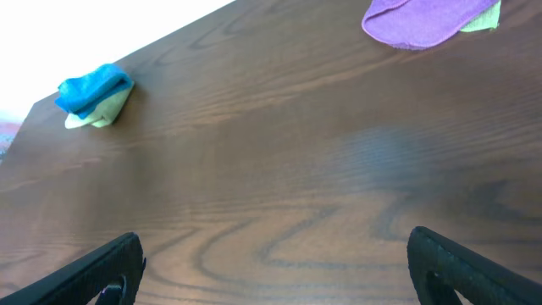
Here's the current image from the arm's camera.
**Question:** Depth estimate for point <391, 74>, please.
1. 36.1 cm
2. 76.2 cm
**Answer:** 1.

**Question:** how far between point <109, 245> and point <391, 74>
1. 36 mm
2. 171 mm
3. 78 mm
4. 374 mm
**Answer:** 4.

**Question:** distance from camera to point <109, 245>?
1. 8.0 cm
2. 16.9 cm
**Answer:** 1.

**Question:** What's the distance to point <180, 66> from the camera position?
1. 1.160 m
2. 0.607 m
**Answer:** 2.

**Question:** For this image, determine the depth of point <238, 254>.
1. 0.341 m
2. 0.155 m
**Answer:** 1.

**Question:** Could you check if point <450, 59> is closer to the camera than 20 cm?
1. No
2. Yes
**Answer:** 1.

